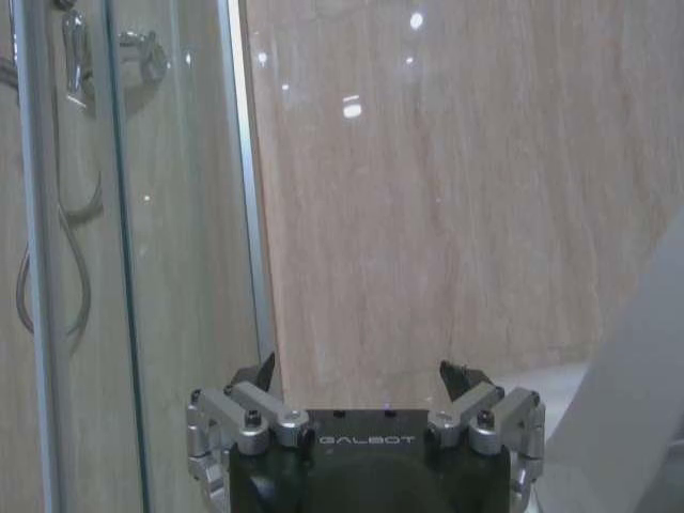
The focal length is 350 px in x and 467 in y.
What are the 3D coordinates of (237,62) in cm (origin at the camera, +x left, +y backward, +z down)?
(22.7, -75.0, -32.6)

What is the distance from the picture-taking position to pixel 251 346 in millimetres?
689

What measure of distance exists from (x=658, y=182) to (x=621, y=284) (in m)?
0.166

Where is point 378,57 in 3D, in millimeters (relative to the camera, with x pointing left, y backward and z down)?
(-78, -753, -336)

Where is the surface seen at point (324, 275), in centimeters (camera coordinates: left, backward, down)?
(3.9, -72.1, 1.8)

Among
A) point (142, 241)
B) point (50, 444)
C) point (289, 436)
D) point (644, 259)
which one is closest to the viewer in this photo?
point (289, 436)

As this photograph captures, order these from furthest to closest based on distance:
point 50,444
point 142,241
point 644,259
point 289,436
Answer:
point 644,259
point 142,241
point 50,444
point 289,436

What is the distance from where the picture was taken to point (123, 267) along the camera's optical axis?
0.352 meters

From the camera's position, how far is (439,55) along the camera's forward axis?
0.738m

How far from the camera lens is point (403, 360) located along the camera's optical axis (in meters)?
0.686

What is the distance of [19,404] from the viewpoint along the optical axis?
30.79 inches

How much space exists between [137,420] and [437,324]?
51.7 cm

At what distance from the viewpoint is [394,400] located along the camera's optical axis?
0.683 m

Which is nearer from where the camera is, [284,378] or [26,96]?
[26,96]

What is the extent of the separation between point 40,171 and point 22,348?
0.696m

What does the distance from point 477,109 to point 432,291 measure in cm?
30.1

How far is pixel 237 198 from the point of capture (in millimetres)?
709

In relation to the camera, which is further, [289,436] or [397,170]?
[397,170]

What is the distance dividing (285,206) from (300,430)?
2.101 ft

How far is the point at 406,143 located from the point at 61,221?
590 millimetres

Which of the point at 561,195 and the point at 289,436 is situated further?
the point at 561,195

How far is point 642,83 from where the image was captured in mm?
678

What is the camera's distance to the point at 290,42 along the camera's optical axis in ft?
2.561
